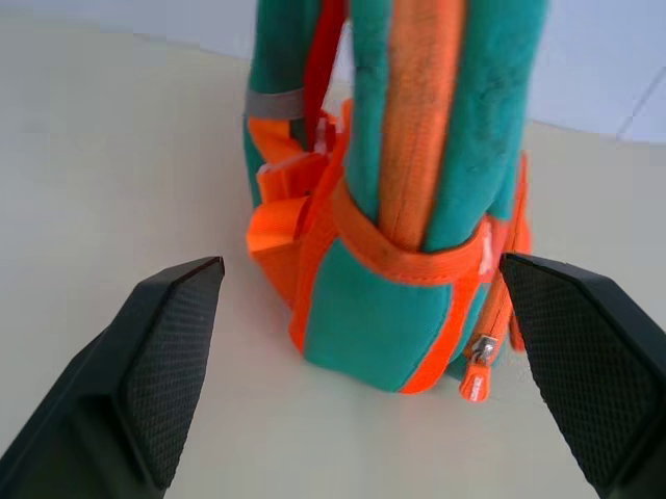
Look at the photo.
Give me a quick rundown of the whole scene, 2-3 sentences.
A teal fabric item with bright orange trim, straps and a zipper pull sits on a plain, light-colored surface. Two black textured gripper fingers come in from the lower left and lower right corners. The item runs out of the top of the frame and nothing else is on the surface in view.
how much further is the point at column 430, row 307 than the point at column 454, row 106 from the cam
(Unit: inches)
Approx. 1.4 inches.
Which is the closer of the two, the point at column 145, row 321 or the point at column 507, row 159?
The point at column 145, row 321.
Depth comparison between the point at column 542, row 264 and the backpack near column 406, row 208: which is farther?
The backpack near column 406, row 208.
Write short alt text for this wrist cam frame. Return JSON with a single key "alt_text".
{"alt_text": "Teal and orange fabric item with a zipper pull, on a pale surface between two black gripper fingers"}
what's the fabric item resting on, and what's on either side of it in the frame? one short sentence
It's resting on a plain pale surface, with a black gripper finger on either side of it in the frame.
